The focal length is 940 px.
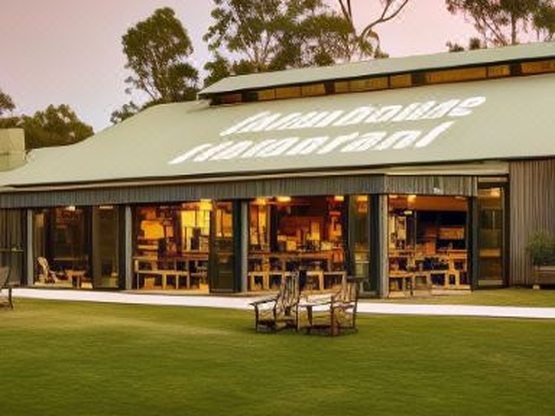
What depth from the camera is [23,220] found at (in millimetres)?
31747

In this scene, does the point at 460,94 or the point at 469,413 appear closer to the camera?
the point at 469,413

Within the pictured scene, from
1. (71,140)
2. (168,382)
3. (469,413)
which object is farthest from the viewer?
(71,140)

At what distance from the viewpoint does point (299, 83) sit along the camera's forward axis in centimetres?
3505

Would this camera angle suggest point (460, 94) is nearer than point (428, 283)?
No

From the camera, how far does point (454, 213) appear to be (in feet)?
89.3

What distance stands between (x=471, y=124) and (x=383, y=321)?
11.9 metres

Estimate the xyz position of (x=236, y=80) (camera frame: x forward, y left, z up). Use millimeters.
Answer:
(38414, 1596, 5160)

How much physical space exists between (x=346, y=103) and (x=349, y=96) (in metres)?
0.92

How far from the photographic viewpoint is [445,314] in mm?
17623

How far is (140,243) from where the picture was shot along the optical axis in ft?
94.2

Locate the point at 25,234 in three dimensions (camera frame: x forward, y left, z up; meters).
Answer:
(31.95, 8.14, -0.88)

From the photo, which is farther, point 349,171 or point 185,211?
point 185,211

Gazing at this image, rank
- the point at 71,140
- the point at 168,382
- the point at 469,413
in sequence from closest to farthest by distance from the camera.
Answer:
the point at 469,413, the point at 168,382, the point at 71,140

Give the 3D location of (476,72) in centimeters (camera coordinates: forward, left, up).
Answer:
(3116, -671, 457)

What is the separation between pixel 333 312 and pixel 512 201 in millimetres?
11849

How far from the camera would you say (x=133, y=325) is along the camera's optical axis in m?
16.0

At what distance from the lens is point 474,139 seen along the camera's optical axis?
25.9 m

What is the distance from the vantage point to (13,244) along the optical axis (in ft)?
107

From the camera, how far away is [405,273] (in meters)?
23.4

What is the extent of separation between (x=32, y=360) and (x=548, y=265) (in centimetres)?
1508

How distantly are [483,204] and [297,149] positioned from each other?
6652 mm

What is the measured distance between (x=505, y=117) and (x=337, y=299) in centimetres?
1384
